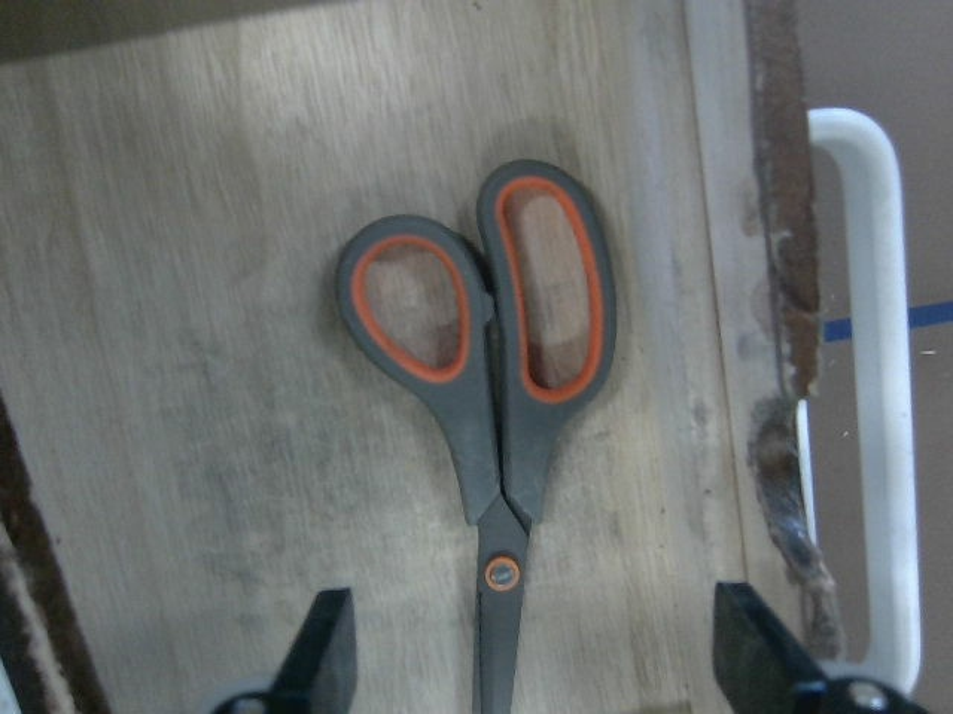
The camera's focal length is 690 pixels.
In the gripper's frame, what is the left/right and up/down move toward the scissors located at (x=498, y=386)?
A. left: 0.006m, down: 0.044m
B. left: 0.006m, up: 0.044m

B

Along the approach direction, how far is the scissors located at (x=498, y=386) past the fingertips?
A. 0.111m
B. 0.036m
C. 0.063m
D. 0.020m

C

